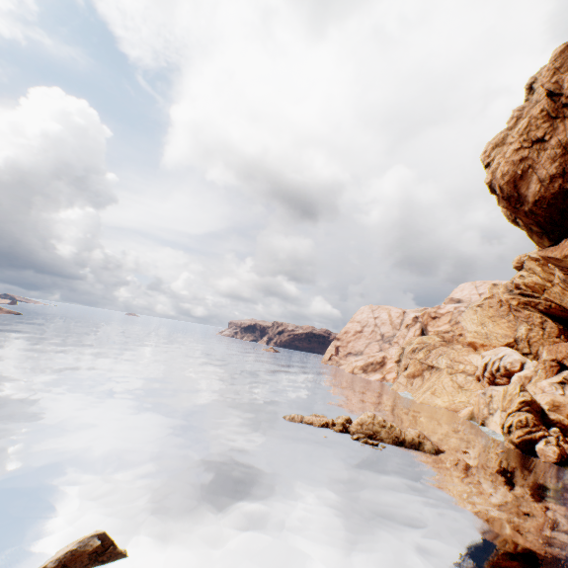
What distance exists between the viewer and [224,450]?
82.3 feet

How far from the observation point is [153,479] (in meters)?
19.1

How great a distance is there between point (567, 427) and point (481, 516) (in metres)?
29.4

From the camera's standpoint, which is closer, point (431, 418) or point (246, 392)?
point (246, 392)

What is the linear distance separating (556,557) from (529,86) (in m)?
40.0

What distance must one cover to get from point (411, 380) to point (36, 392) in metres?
73.9

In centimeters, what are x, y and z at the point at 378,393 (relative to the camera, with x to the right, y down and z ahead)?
(2067, 2430, 6966)

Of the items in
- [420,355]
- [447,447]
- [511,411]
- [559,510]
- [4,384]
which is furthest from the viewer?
[420,355]

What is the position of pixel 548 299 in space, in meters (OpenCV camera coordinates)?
(45.77, 2.91, 56.30)

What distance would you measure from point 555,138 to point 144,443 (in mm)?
36237

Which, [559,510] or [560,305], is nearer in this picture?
[559,510]

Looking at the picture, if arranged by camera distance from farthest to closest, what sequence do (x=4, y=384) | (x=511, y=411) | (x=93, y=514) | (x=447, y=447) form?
1. (x=511, y=411)
2. (x=447, y=447)
3. (x=4, y=384)
4. (x=93, y=514)

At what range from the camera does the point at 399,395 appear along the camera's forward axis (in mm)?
72121

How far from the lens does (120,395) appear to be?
35.5m

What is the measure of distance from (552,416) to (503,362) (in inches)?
746

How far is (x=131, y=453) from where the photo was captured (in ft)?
71.9

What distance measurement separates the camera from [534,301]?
58357mm

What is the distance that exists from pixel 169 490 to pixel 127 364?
141 ft

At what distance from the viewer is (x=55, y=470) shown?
18.1 m

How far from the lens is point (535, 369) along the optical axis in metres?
49.5

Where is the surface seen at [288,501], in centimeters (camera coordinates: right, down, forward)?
(26, 1352, 1931)

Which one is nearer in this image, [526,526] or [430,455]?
[526,526]

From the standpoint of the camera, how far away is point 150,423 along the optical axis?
28.5 metres
